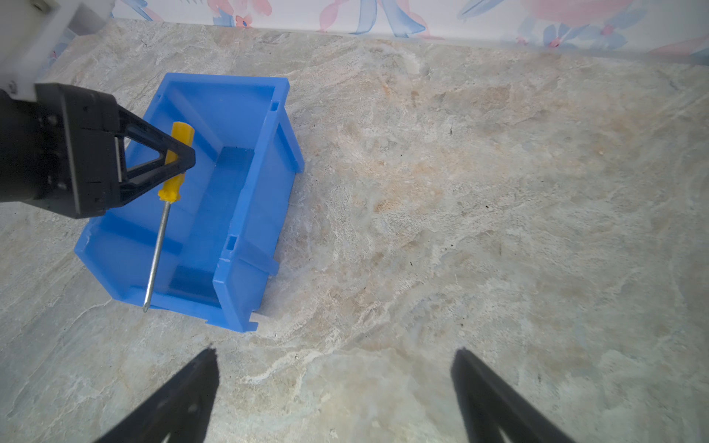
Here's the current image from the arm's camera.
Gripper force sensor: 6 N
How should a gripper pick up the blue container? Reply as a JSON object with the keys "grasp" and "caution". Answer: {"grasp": "pinch one of the side walls at the rim", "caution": "lift slowly and keep it level so nothing inside spills"}
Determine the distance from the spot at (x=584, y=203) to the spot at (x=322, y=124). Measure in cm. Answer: ~34.3 cm
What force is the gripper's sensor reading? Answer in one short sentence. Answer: The gripper force sensor reads 6 N.
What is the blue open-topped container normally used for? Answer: It is normally used for storing small parts, tools or other items.
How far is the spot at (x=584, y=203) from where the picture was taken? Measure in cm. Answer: ~28.9 cm
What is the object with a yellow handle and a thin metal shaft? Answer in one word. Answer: Screwdriver
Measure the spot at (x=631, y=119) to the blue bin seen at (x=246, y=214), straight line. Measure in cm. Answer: ~47.7 cm
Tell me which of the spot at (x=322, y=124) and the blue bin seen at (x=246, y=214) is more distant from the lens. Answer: The spot at (x=322, y=124)
